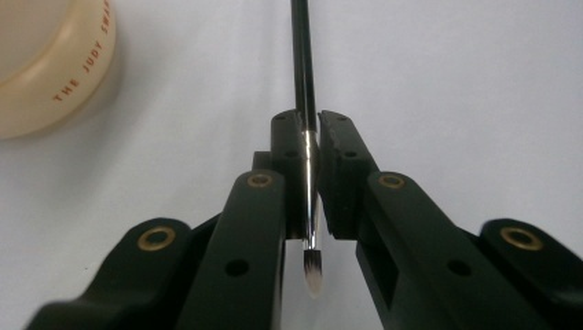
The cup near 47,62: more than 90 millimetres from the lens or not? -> Yes
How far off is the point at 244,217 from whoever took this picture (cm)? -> 6.7 centimetres
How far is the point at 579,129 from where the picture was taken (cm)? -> 16.0 centimetres
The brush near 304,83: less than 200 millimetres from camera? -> Yes
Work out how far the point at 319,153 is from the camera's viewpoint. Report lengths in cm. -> 10.8 centimetres
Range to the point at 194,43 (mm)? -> 158 millimetres
